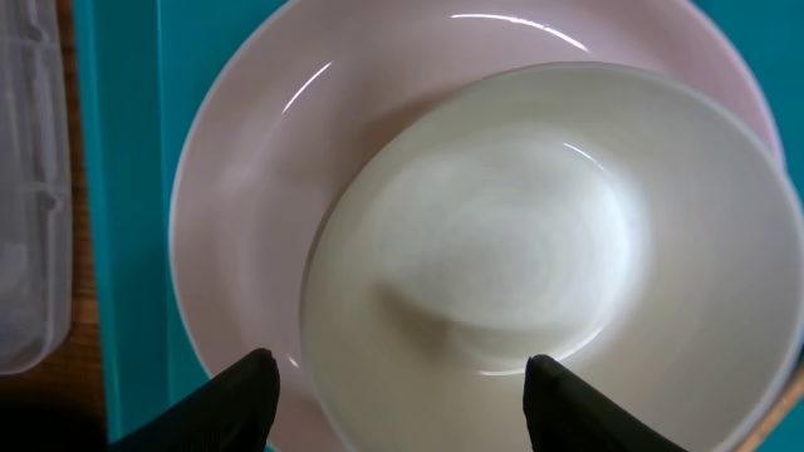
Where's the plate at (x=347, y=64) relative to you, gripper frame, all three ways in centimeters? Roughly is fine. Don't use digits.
Two centimetres left; six centimetres up; six centimetres forward
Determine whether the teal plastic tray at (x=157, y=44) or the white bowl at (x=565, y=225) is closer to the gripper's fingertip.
The white bowl
